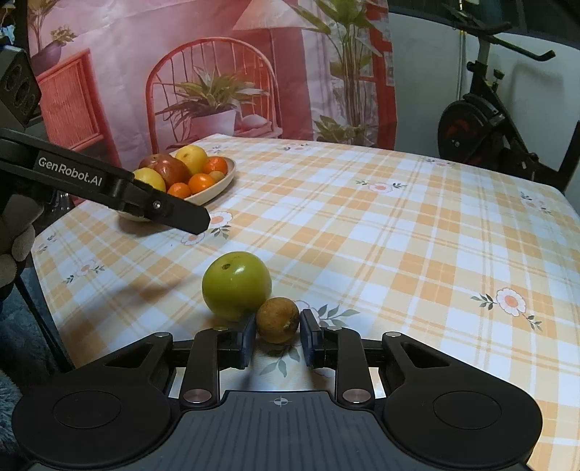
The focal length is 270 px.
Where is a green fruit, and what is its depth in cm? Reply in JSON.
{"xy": [236, 283], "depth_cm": 16.6}
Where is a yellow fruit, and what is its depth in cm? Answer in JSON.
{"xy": [154, 177], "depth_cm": 30.4}
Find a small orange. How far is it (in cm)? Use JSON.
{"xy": [214, 164], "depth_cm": 39.2}
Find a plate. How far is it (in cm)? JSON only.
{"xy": [214, 190], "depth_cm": 33.3}
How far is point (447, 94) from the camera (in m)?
1.15
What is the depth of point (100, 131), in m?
0.63
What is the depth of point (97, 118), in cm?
60.0
